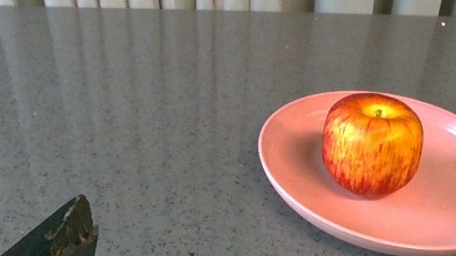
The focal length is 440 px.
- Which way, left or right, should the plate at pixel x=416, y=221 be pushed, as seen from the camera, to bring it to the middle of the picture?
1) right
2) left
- 2
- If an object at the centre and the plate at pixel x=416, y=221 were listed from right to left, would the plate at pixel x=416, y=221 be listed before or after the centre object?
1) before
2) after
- 1
